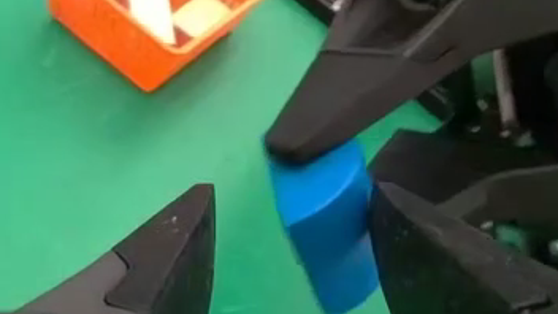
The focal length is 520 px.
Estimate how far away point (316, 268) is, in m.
0.110
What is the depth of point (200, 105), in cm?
36.0
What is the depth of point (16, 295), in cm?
23.4
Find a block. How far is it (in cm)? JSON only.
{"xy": [327, 222], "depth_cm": 10.7}
